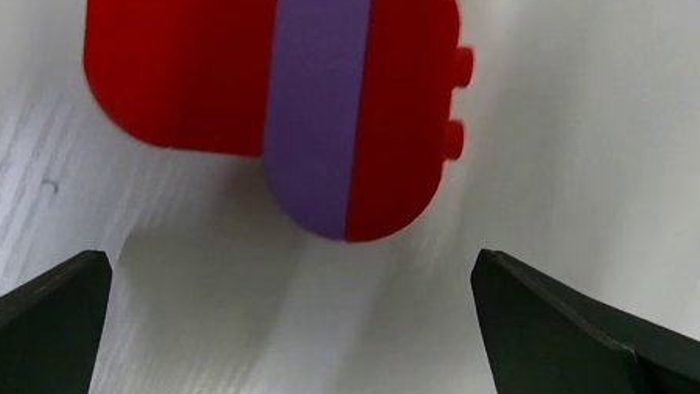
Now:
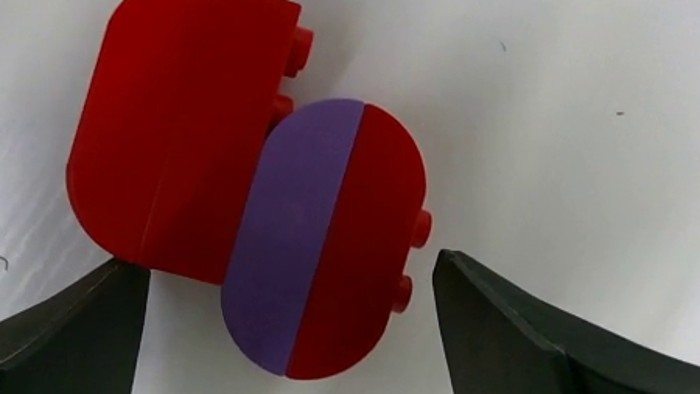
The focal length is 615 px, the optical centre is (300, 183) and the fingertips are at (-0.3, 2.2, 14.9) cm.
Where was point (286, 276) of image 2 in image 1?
[325, 136]
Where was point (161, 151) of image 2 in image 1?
[172, 27]
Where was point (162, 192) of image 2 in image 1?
[182, 69]
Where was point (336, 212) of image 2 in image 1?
[366, 60]
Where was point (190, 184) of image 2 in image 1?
[209, 57]
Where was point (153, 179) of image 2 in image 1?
[170, 58]
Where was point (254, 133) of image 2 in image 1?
out of view
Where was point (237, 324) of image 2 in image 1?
[284, 195]
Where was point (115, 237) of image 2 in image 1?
[145, 124]
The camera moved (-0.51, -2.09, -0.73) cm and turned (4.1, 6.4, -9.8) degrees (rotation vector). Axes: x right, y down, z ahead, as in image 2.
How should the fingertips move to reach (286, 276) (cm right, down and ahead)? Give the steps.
In image 1: (325, 136)
Lens distortion: small
Corrected for the turn = (325, 136) rotated by (-4.1, -6.4, 9.8) degrees = (260, 179)
Shift in y = 179 - 276 = -97 px
Pixels from centre = 179 - 183 = -4 px
Depth = (focal length * move down - pixels from centre * move ahead) / shift = (615 * (-2.09) - (-4) * (-0.73)) / (-97) = (-1285.35 - 2.92) / (-97) = -1288.27 / (-97) = 13.3 cm
Right of the camera = (x - centre x) * depth / focal length = (286 - 300) * 13.3 / 615 = -0.3 cm
Down from the camera = (y - centre y) * depth / focal length = (276 - 183) * 13.3 / 615 = 2.0 cm
Offset = (right, down, depth) - fingertips = (-0.3, 2.0, 13.3) - (-0.3, 2.2, 14.9) = (0.0, -0.2, -1.6) cm
Would the fingertips close on that exact spot? maybe
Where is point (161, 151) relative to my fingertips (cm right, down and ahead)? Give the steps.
In image 1: (172, 27)
Lens distortion: small
Corrected for the turn = (172, 27) rotated by (-4.1, -6.4, 9.8) degrees = (127, 44)
Shift in y = 44 - 151 = -107 px
Pixels from centre = 44 - 183 = -139 px
Depth = (focal length * move down - pixels from centre * move ahead) / shift = (615 * (-2.09) - (-139) * (-0.73)) / (-107) = (-1285.35 - 101.47) / (-107) = -1386.82 / (-107) = 13.0 cm
Right of the camera = (x - centre x) * depth / focal length = (161 - 300) * 13.0 / 615 = -2.9 cm
Down from the camera = (y - centre y) * depth / focal length = (151 - 183) * 13.0 / 615 = -0.7 cm
Offset = (right, down, depth) - fingertips = (-2.9, -0.7, 13.0) - (-0.3, 2.2, 14.9) = (-2.6, -2.9, -1.9) cm
Would the fingertips close on that exact spot? no
